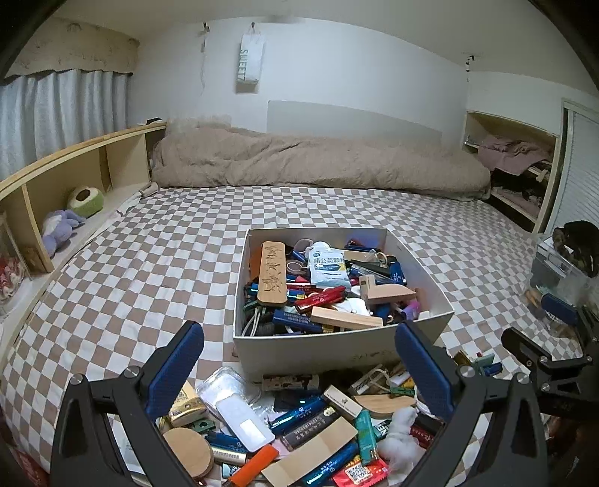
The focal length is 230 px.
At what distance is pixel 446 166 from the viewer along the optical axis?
1.02 meters

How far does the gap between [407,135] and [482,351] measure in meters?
1.34

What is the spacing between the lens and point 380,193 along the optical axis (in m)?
1.00

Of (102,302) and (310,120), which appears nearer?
(102,302)

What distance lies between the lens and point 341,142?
1.07m

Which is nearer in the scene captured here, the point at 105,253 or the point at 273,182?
the point at 105,253

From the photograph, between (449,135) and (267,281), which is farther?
(449,135)

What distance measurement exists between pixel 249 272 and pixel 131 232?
45.8 cm

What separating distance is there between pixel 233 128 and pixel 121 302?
0.97m

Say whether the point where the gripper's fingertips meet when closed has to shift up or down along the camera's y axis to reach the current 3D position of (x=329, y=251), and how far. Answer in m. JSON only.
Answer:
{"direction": "up", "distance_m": 0.044}

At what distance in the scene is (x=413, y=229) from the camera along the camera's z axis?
732 mm

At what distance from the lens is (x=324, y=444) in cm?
19.8

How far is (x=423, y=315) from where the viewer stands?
0.31 meters

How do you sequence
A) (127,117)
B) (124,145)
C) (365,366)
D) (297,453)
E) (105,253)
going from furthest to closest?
1. (127,117)
2. (124,145)
3. (105,253)
4. (365,366)
5. (297,453)

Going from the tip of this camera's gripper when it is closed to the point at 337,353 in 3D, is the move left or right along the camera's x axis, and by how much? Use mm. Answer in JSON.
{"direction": "right", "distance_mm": 51}

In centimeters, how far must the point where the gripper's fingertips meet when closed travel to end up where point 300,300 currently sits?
18.3

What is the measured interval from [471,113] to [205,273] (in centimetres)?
190.3

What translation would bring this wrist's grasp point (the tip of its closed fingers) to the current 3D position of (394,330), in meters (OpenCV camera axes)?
(0.121, 0.056, 0.128)

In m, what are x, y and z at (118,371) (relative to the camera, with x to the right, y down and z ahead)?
(-0.275, 0.175, 0.242)

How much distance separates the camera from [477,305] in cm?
42.0

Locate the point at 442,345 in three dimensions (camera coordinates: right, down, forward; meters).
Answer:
(0.269, 0.163, 0.342)

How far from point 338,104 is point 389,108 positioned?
1.063ft

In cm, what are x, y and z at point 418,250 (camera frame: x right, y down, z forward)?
(36.1, -2.0, 62.0)

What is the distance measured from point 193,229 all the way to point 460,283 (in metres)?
0.77

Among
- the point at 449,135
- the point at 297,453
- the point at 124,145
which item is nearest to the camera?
the point at 297,453

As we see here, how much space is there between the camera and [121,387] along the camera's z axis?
0.05 meters

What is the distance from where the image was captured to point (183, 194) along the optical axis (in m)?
0.85
